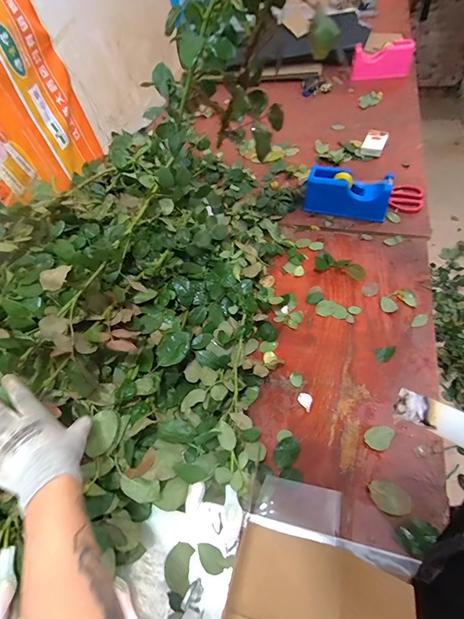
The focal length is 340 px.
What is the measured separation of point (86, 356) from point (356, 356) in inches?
19.41

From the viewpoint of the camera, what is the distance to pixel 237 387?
59.2 cm

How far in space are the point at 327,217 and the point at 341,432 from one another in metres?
0.544

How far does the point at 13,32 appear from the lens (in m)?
0.749

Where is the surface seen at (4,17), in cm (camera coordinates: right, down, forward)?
(-48.4, -61.9, 72.4)

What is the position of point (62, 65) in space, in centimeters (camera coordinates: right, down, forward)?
(-44.6, -64.2, 89.5)

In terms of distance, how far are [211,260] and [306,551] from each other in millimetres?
553

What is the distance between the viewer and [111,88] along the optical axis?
1.114 m

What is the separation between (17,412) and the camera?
42.5 cm

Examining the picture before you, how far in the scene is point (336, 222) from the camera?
876mm

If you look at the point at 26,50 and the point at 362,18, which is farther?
the point at 362,18

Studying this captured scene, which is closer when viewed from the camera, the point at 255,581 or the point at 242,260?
the point at 255,581

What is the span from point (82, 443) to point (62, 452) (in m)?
0.044

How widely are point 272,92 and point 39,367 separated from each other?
132.8 centimetres

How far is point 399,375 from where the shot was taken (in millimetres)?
643

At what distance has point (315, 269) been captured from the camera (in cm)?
80.3

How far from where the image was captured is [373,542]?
49.3 cm

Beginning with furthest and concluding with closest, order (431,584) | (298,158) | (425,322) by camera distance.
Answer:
(298,158) → (425,322) → (431,584)

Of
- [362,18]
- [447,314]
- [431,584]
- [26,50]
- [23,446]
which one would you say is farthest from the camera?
[362,18]

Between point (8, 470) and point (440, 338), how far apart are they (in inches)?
67.23

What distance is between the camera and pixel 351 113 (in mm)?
1221

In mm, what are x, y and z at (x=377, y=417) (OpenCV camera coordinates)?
(257, 191, 603)

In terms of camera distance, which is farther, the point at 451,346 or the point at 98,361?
the point at 451,346
